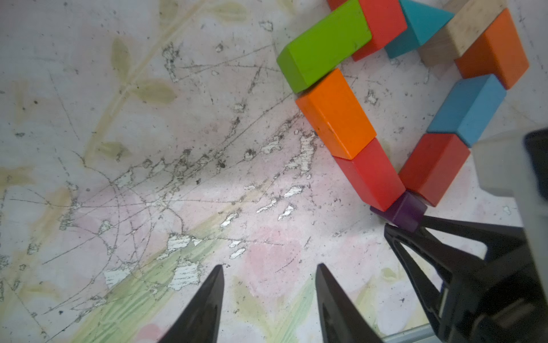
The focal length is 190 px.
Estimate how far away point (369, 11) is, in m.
0.136
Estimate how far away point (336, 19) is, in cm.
13.3
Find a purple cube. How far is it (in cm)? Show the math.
Pixel: (403, 211)
Opposite edges: (391, 223), (409, 192)
Size in pixels = √((409 - 391)² + (223 - 192)²) = 36 px
Physical size ≈ 3.1 cm
Depth = focal length · physical size / size in pixels = 190 · 3.1 / 36 = 16.4 cm
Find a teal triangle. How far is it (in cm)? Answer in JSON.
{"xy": [421, 24], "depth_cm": 14.6}
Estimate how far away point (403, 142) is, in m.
0.198
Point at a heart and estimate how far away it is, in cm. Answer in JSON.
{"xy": [336, 114], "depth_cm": 14.4}
